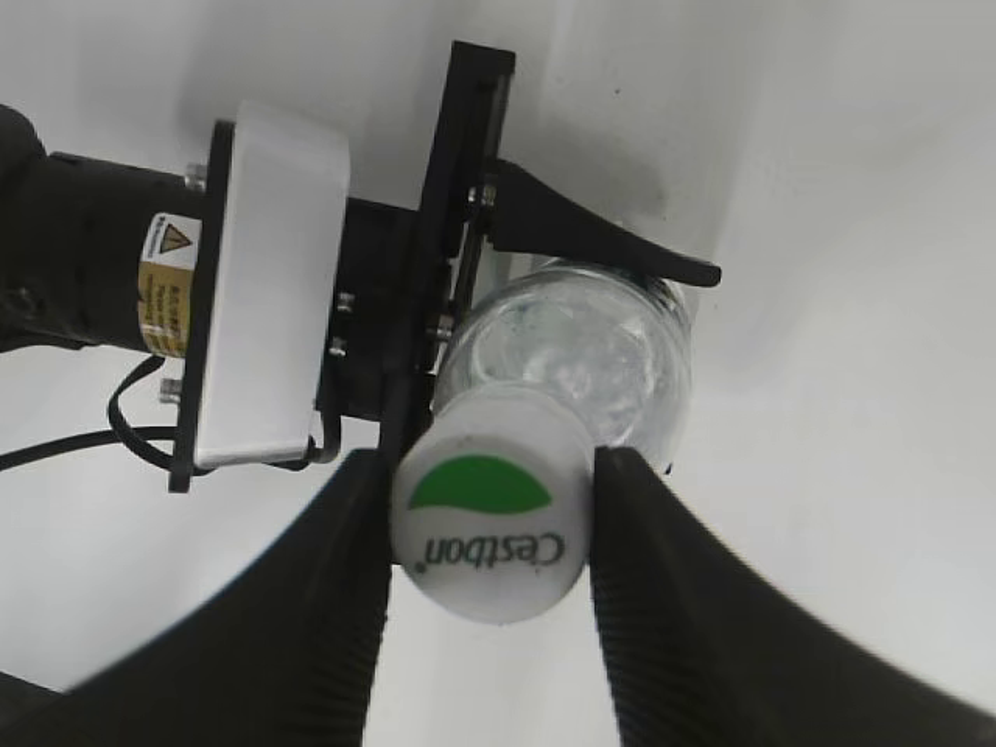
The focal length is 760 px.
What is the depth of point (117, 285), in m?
0.199
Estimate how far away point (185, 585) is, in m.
0.348
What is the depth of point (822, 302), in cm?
25.9
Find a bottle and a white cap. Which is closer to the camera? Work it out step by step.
Bottle: pixel (568, 364), depth ≈ 16.0 cm
White cap: pixel (492, 489), depth ≈ 10.2 cm
Compare the depths: 10.2 < 16.0
Answer: white cap
